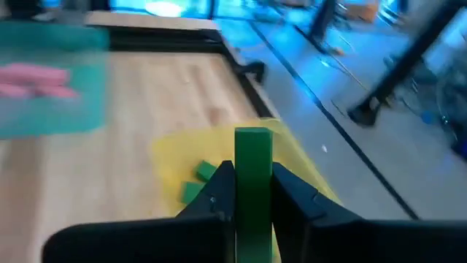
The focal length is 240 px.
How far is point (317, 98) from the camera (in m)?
2.266
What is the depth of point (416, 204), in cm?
165.8
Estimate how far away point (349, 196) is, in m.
1.575
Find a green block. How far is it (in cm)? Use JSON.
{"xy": [205, 169], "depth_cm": 31.9}
